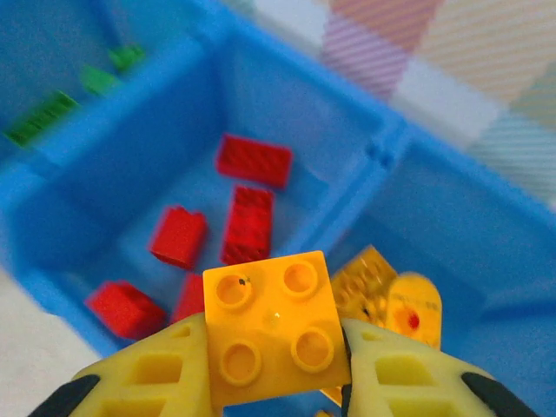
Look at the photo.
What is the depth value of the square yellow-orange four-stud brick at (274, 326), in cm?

8 cm

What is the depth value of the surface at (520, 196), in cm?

20 cm

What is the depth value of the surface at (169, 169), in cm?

29 cm

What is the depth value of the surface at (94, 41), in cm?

33 cm

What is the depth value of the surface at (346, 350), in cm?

7 cm

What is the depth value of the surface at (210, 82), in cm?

27 cm

